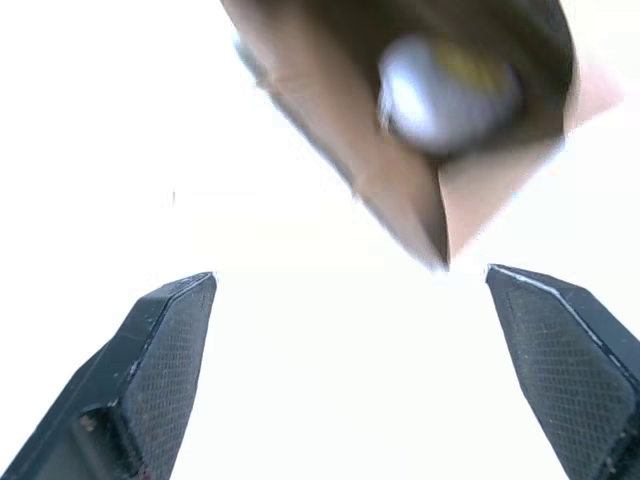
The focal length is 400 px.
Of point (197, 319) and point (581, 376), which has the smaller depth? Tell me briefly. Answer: That would be point (581, 376).
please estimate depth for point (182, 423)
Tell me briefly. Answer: About 0.079 m from the camera.
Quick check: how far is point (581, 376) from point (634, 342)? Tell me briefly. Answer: Close to 0.010 m.
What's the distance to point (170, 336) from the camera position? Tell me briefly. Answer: It's 0.073 m away.
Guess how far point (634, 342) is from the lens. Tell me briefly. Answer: About 0.063 m.
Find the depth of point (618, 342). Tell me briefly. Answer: Roughly 0.063 m from the viewpoint.
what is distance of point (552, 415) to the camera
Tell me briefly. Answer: Roughly 0.074 m.
